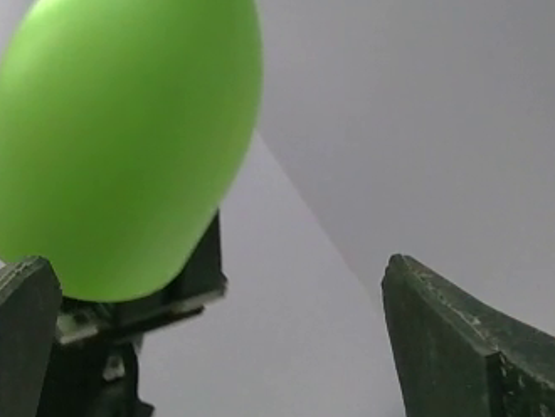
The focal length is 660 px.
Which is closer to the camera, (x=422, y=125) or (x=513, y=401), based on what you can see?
(x=513, y=401)

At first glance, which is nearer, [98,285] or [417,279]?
[417,279]

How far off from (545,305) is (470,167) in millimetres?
217

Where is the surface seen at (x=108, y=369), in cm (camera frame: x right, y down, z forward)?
(-8.1, 7.6, 31.2)

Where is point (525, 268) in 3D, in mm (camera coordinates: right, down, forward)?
(316, 76, 860)

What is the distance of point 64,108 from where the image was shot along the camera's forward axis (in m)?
0.165

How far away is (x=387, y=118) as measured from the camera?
0.859 m

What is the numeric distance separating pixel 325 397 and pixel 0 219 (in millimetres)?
934

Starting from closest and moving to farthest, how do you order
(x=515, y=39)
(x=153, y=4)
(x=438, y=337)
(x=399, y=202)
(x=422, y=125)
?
(x=438, y=337) < (x=153, y=4) < (x=515, y=39) < (x=422, y=125) < (x=399, y=202)

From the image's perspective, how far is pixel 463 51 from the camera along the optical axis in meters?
0.722

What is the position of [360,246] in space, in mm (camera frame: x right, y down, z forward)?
(132, 60, 1069)

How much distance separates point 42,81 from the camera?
16.6 cm

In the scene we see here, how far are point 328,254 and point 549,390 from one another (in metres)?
1.042

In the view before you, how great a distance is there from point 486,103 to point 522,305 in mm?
309

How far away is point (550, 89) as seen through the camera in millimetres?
683

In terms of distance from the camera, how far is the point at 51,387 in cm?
31.7

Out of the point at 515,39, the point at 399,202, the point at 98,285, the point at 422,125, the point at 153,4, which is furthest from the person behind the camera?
the point at 399,202

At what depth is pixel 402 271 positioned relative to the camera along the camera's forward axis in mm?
133

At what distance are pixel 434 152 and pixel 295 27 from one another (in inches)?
9.58

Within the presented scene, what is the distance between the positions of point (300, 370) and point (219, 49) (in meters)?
0.927

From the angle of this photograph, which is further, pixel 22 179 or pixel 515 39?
pixel 515 39

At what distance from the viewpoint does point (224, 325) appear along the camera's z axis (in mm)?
985

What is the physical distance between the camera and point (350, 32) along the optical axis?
807 millimetres
